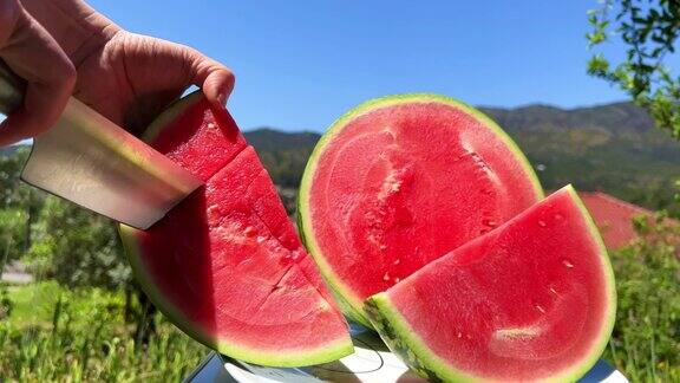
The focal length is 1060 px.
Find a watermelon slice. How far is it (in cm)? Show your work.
Location: (231, 251)
Endpoints: (163, 114), (288, 364)
Apparent span = sqrt((288 - 163)**2 + (364 - 114)**2) = 280 px
Real span ~ 19.0 cm
Distance = focal length * real span / apparent span = 1060 * 19.0 / 280 = 71.9 cm
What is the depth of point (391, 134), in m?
0.804
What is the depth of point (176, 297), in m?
0.707
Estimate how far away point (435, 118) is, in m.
0.814
